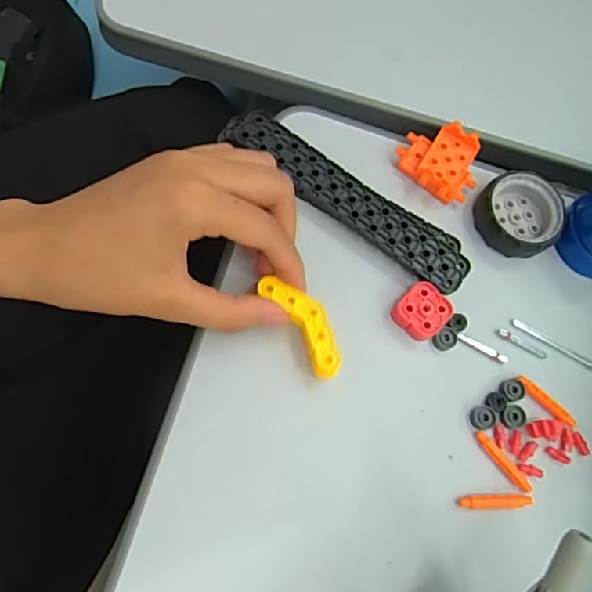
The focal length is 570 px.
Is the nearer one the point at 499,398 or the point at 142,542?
the point at 142,542

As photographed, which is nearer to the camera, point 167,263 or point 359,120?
point 167,263

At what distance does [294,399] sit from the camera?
0.294 metres

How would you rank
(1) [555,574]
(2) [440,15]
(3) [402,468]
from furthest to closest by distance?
(2) [440,15] → (3) [402,468] → (1) [555,574]

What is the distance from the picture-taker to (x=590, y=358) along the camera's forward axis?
0.319m

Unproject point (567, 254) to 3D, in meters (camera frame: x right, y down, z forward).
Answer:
(0.160, -0.024, 0.334)

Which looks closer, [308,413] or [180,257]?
[180,257]

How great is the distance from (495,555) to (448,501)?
3.3 cm

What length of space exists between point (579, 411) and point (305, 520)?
160 mm

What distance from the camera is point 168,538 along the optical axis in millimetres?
265

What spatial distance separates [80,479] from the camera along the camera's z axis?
414 mm

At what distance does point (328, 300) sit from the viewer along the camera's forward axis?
0.315 metres

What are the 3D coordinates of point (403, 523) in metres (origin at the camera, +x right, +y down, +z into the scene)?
(0.053, 0.112, 0.279)

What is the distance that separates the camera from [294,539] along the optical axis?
27.3 centimetres

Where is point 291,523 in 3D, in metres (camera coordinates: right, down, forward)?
(-0.002, 0.110, 0.276)

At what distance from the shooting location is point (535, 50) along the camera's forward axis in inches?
20.62

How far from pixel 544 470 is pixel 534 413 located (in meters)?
0.029

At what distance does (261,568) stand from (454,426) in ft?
0.392

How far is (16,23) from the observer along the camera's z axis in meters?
0.614

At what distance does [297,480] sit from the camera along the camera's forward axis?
0.930ft

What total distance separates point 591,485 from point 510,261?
0.128m

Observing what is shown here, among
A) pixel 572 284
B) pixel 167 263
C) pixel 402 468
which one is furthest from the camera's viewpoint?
pixel 572 284

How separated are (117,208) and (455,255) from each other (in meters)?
0.181
